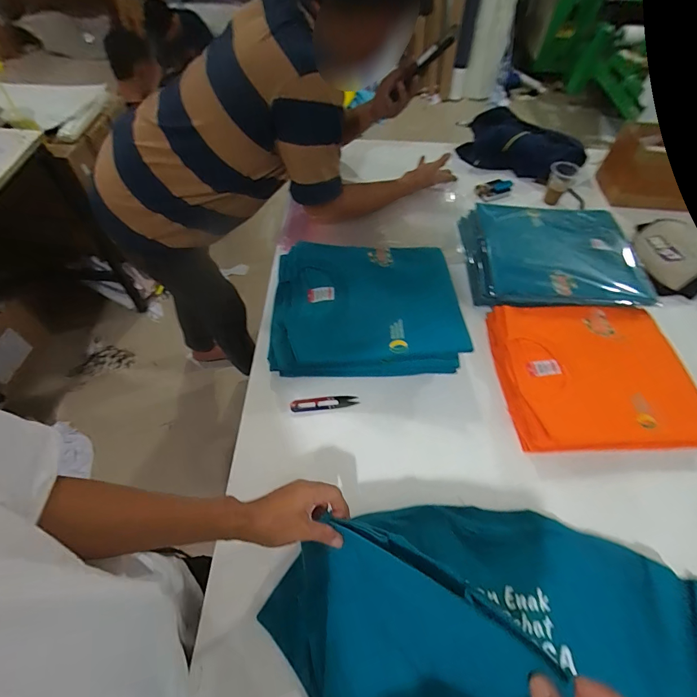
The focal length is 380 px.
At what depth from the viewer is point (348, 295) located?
0.734 m

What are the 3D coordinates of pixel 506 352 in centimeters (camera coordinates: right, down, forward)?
(29.6, 0.7, 70.5)

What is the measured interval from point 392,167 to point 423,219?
0.649ft

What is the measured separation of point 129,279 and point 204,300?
0.686m

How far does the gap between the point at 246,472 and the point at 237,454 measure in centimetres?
3.2

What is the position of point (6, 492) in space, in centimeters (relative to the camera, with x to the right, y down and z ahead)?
(-25.4, 10.7, 28.0)

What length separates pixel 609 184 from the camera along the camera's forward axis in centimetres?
102.7

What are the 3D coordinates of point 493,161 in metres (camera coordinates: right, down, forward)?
(0.414, -0.533, 1.073)

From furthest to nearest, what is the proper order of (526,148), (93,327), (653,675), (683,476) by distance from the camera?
(93,327)
(526,148)
(683,476)
(653,675)

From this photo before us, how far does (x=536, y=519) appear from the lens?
566 millimetres

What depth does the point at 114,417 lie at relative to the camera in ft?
5.287

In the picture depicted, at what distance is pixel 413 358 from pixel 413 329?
0.199 feet

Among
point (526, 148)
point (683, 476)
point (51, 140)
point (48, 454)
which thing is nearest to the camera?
point (48, 454)

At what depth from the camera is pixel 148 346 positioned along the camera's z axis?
176.8 centimetres

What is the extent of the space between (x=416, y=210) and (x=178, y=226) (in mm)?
599

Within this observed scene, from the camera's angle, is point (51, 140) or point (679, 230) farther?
point (51, 140)

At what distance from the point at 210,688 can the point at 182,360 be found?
1.453 metres

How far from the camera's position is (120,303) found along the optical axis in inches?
72.98

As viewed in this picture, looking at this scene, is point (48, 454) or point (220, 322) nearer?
point (48, 454)

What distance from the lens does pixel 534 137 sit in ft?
3.470

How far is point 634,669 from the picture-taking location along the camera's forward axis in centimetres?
48.4

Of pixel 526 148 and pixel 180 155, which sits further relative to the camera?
pixel 526 148

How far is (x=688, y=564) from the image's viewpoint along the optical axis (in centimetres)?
54.4
